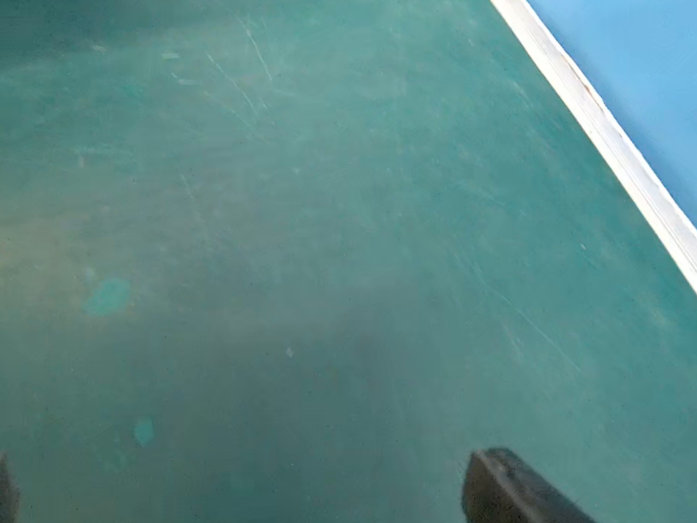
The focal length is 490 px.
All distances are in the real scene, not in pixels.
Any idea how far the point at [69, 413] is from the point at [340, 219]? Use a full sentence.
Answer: The point at [69, 413] and the point at [340, 219] sit about 0.139 m from each other.
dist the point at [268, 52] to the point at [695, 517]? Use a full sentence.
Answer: The vector from the point at [268, 52] to the point at [695, 517] has a length of 0.259 m.
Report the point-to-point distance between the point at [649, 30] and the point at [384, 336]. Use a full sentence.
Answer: In the real scene, the point at [649, 30] and the point at [384, 336] are separated by 0.234 m, point to point.
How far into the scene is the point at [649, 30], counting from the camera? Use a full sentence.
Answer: Judging by eye, the point at [649, 30] is 0.312 m from the camera.
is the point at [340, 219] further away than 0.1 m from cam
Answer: Yes.
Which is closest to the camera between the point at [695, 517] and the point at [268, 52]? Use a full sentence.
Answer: Of the two, the point at [695, 517] and the point at [268, 52], the one nearest the camera is the point at [695, 517].
